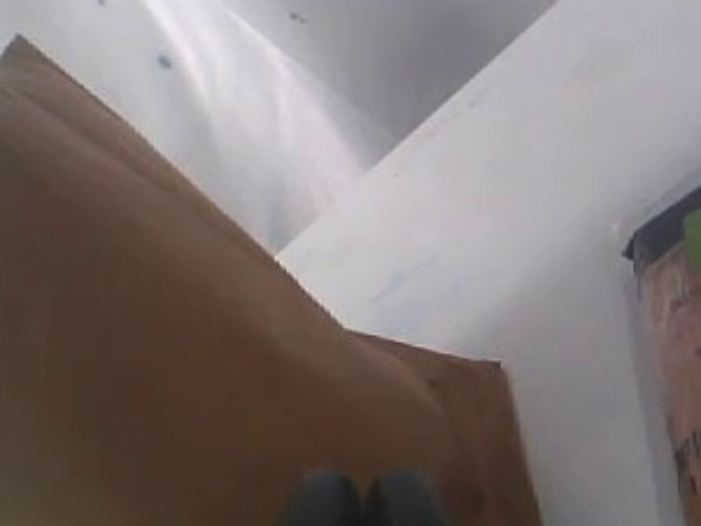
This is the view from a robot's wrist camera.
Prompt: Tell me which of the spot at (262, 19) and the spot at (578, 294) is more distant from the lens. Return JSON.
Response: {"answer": "spot at (262, 19)"}

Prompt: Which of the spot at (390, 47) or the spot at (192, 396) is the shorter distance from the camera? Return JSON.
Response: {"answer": "spot at (192, 396)"}

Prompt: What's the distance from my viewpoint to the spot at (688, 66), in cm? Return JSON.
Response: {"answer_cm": 58.9}

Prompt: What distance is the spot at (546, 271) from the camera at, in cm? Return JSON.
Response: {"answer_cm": 56.3}

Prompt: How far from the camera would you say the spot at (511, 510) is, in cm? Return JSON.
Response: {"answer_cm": 43.1}

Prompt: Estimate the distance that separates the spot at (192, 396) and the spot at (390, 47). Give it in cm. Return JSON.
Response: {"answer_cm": 56.7}

